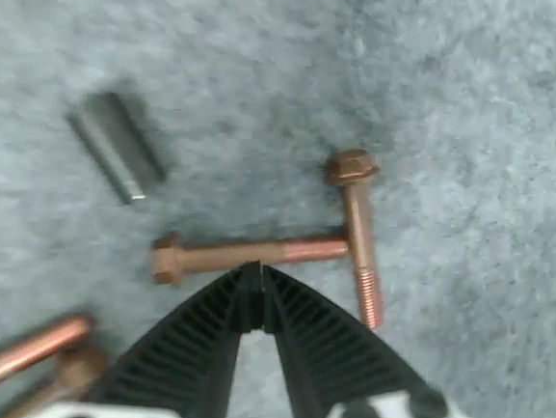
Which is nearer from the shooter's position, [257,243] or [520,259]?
[257,243]

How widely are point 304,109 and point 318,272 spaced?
66 millimetres

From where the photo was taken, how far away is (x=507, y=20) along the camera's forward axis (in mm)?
177

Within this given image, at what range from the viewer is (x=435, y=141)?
180mm

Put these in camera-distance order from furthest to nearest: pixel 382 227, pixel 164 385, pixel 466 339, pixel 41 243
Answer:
pixel 466 339 > pixel 382 227 > pixel 41 243 > pixel 164 385

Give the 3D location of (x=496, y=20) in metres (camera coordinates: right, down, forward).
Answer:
(0.090, -0.077, 0.176)

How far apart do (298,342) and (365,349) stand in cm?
1.4

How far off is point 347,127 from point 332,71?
0.072 ft

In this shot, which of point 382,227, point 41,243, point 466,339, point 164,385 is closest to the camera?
point 164,385

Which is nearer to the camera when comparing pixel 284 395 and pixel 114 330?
pixel 114 330

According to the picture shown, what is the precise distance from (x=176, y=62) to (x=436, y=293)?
0.476 ft

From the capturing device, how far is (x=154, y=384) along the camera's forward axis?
0.274ft

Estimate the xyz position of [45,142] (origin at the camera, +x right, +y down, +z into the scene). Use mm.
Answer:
(-78, -22, 149)

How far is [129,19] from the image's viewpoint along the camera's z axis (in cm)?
14.8

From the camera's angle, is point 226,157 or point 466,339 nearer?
point 226,157

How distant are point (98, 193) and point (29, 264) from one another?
34 mm

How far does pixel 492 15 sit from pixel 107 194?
16.7 cm

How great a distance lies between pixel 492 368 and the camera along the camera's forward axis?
209mm

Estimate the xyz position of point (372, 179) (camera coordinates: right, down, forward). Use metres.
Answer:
(0.039, -0.012, 0.177)

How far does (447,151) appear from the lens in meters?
0.182

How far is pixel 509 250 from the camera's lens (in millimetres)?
199

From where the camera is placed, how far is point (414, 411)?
7.4cm

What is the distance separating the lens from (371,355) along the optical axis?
8.7 centimetres
